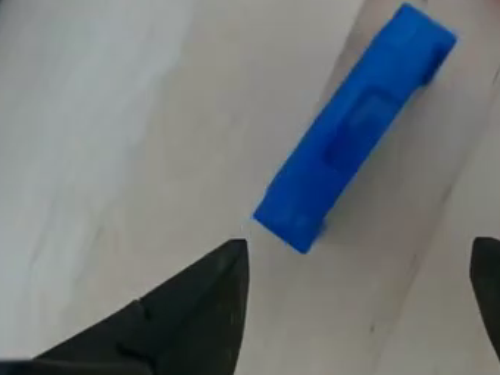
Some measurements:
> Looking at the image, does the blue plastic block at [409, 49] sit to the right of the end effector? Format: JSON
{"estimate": true}
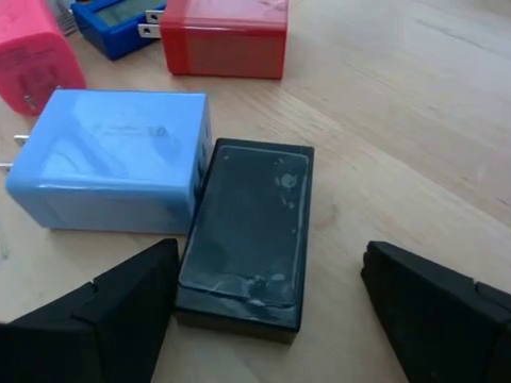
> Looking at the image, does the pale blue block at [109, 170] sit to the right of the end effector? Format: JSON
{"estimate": false}
